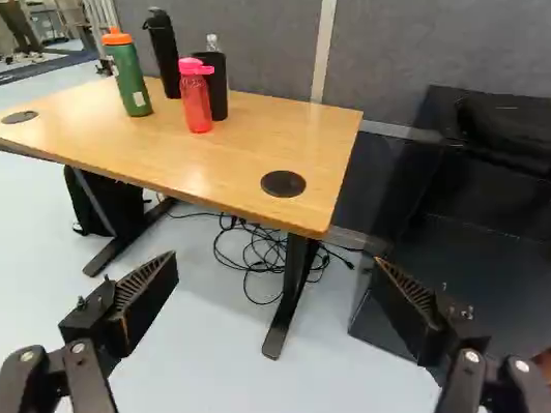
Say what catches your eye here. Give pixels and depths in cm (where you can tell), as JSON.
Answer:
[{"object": "green bottle", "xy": [129, 77], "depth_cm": 67.0}, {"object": "tall black bottle", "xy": [165, 57], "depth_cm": 78.6}, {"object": "red bottle", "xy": [195, 100], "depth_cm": 62.2}, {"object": "dark cup-like container", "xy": [212, 77]}]

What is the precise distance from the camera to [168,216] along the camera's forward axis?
1.386 meters

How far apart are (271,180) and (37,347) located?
17.17 inches

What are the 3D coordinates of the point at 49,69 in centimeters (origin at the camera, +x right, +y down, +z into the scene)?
(-357.0, -215.9, 377.3)

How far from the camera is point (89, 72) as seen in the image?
142.68 inches

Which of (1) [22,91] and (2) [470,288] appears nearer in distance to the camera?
(2) [470,288]

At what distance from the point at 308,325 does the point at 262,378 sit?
0.793 ft

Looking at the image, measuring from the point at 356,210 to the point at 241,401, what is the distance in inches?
32.92

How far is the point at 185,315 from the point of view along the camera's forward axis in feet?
3.146

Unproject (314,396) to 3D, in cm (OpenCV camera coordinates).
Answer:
(12.2, 59.8, 77.1)

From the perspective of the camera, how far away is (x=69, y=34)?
563.2 cm

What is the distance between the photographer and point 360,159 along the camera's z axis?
0.974m

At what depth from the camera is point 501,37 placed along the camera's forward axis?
2.081ft

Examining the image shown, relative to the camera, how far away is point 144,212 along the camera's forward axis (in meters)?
1.396

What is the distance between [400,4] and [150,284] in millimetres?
903

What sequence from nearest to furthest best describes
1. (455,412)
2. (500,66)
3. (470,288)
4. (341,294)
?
1. (455,412)
2. (470,288)
3. (500,66)
4. (341,294)

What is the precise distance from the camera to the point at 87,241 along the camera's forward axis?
124.2 cm

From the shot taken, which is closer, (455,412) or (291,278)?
(455,412)
